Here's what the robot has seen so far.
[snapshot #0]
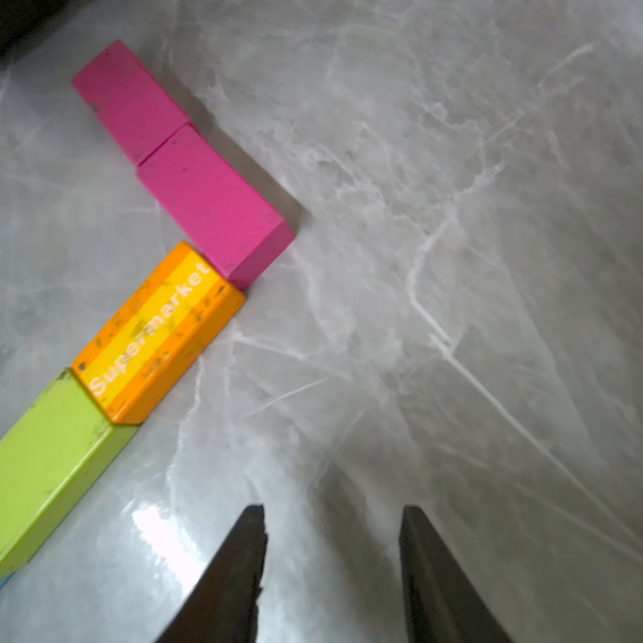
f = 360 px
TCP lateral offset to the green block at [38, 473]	9.8 cm left
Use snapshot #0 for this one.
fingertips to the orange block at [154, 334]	6.2 cm left, 2.8 cm up and 4.6 cm forward
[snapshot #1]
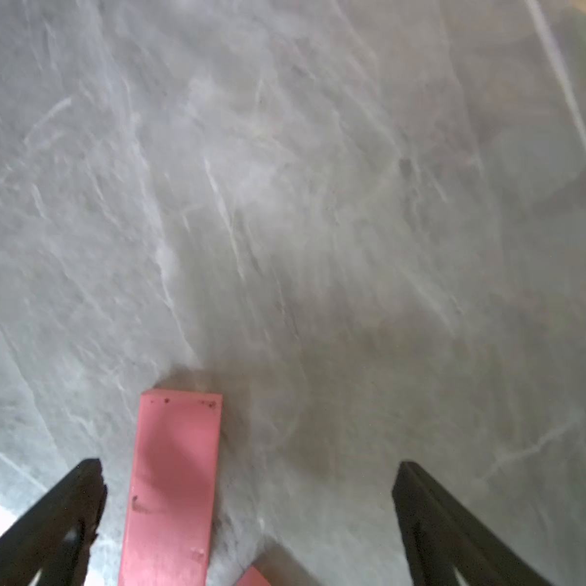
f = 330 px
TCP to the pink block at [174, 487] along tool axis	0.9 cm
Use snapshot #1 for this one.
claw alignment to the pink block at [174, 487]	2.6 cm left and 1.7 cm down
